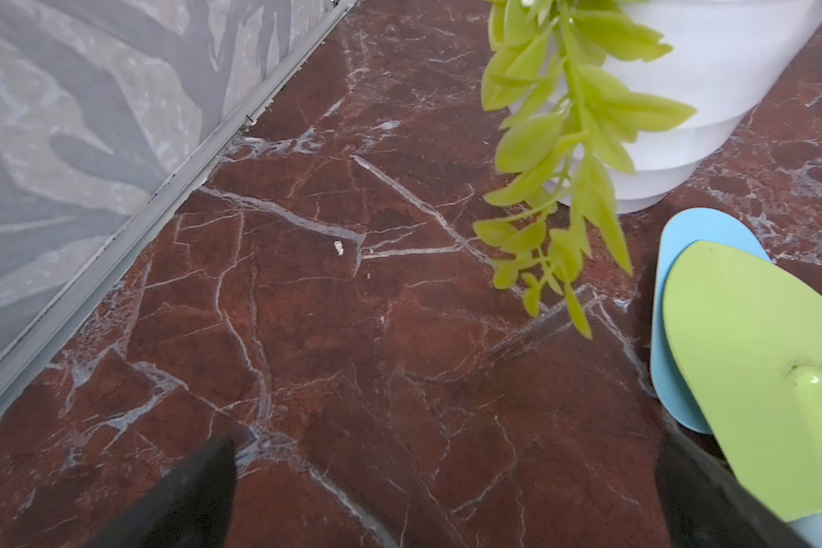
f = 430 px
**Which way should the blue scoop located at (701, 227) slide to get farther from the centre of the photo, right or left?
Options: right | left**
right

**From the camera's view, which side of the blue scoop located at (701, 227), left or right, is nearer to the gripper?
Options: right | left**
left

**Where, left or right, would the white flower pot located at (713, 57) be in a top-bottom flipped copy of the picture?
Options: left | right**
right

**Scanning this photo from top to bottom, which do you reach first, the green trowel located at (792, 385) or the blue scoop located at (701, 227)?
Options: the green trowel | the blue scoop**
the blue scoop

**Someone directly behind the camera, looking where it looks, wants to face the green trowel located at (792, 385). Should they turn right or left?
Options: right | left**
right

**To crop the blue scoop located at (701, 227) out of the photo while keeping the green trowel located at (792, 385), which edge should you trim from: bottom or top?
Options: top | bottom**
top

